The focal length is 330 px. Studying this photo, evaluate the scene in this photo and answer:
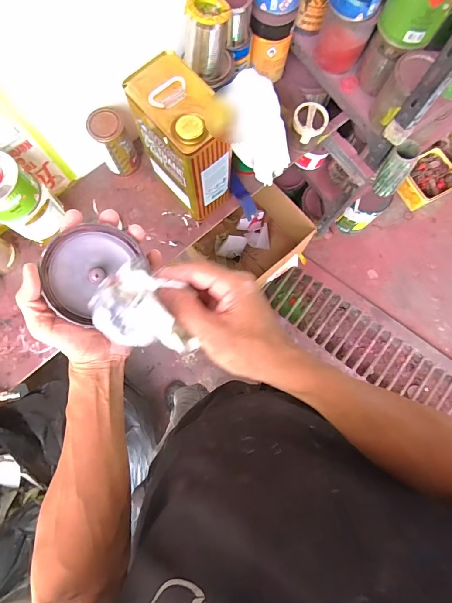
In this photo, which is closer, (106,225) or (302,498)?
(302,498)

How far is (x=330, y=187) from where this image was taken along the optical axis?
1.02 meters

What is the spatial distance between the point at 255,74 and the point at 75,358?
59.3 cm

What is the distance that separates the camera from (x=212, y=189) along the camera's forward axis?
2.102 feet

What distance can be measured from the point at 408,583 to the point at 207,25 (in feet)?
2.45

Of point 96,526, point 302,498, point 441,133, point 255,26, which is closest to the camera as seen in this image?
point 302,498

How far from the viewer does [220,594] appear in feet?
0.64

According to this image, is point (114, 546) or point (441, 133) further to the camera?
point (441, 133)

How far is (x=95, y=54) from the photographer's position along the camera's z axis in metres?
0.98

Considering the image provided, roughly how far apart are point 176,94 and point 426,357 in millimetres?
1357

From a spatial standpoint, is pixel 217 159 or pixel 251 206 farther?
pixel 251 206

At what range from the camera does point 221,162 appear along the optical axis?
57.7 cm

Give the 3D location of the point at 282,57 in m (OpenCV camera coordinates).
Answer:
(0.129, -0.552, 0.753)

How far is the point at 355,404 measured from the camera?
0.986 feet

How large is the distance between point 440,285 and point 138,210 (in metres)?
1.35

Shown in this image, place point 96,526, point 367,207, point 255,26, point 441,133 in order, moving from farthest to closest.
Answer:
1. point 367,207
2. point 441,133
3. point 255,26
4. point 96,526

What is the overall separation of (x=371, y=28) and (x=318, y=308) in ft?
3.30

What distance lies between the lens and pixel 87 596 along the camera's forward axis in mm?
293

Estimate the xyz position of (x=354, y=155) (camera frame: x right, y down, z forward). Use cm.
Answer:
(31.5, -35.6, 81.5)

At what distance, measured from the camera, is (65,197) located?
767 millimetres

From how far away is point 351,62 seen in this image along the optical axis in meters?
0.70

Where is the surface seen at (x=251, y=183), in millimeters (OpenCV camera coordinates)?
(57, -264, 741)

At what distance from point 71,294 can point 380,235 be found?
1.42 metres
